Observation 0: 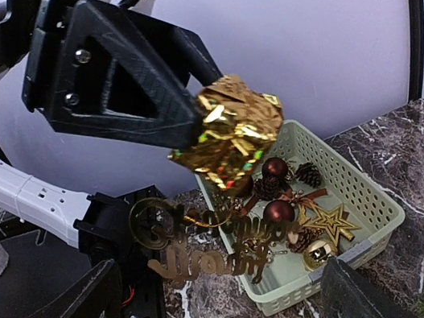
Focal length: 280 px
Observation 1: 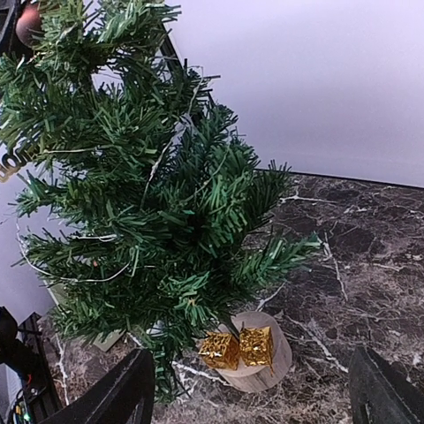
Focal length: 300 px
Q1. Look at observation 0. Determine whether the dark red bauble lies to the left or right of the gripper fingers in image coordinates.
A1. Right

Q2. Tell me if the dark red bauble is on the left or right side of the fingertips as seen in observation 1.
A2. Left

